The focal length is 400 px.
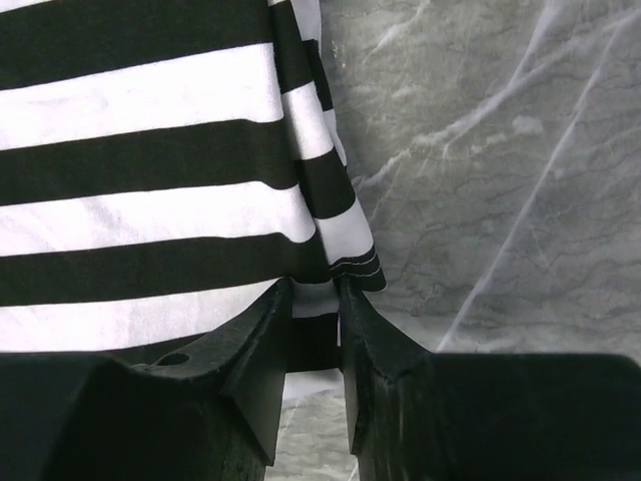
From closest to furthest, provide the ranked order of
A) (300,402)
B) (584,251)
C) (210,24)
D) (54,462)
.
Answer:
(54,462), (210,24), (584,251), (300,402)

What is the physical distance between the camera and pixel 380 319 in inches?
3.98

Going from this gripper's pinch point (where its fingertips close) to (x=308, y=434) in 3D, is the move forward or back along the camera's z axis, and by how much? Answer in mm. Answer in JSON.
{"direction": "forward", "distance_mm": 38}

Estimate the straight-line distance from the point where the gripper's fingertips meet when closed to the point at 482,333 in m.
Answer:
0.066

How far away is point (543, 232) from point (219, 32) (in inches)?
4.69

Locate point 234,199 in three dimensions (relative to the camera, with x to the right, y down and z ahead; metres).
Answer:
(-0.031, -0.013, 0.130)

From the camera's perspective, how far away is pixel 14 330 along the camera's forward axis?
16.6cm

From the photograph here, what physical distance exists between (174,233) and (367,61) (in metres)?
0.087

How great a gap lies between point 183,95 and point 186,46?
1.4 centimetres

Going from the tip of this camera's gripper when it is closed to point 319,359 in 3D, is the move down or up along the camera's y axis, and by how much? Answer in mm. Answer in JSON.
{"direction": "down", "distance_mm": 26}

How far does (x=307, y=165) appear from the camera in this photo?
121 millimetres

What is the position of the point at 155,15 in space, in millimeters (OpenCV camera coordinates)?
(-50, -64, 112)

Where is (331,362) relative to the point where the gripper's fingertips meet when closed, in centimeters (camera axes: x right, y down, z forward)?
(0.6, 2.7, -0.3)

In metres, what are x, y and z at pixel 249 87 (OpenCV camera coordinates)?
(-0.023, -0.044, 0.115)

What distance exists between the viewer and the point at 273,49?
11.2 cm

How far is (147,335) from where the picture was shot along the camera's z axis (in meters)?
0.156

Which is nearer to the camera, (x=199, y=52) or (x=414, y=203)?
(x=199, y=52)

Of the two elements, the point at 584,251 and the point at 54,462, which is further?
the point at 584,251

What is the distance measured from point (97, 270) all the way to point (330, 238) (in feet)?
0.298

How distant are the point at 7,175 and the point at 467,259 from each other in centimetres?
16.8

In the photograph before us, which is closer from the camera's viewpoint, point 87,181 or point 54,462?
point 54,462

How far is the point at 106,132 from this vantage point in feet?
0.424

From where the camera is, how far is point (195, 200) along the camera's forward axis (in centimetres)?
13.2

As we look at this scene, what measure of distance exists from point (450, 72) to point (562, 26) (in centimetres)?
3.2

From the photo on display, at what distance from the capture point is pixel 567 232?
0.425 ft

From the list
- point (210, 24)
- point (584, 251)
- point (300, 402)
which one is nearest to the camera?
point (210, 24)

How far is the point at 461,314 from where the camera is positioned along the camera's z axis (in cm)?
14.8
